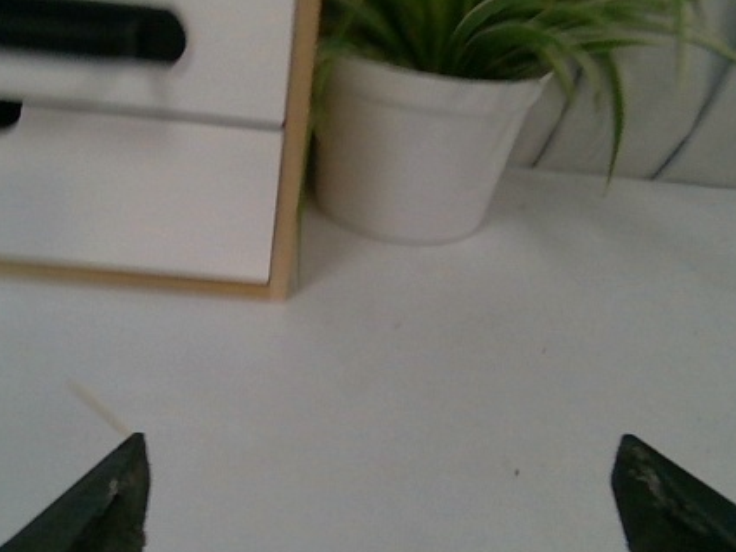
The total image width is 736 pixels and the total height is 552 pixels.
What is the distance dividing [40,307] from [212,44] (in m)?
0.192

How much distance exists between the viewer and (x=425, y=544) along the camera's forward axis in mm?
307

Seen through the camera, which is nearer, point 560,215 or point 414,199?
point 414,199

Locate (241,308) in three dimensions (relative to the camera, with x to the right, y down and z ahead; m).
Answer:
(-0.081, 0.021, 0.438)

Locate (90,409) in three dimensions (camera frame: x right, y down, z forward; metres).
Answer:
(-0.142, 0.069, 0.342)

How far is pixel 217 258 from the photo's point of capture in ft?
1.369

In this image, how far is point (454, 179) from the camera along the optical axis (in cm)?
51.7

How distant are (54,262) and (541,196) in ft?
1.463

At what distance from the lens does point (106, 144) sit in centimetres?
36.9

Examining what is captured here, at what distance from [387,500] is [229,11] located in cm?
24.9

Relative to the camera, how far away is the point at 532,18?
43.9 cm

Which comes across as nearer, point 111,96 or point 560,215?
point 111,96

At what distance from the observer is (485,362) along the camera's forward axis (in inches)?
17.04

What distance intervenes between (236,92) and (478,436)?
224 millimetres

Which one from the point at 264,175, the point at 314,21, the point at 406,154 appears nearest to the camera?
the point at 314,21

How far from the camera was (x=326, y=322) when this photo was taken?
1.446 feet

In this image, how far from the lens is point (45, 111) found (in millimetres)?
356

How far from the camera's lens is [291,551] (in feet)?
0.956

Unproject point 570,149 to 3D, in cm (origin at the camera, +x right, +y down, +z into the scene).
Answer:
(20.2, -12.7, 71.2)

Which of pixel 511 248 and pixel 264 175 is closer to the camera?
pixel 264 175

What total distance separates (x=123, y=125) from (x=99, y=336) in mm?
123

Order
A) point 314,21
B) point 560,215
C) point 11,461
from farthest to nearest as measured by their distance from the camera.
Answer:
1. point 560,215
2. point 314,21
3. point 11,461

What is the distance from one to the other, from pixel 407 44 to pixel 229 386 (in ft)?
0.935
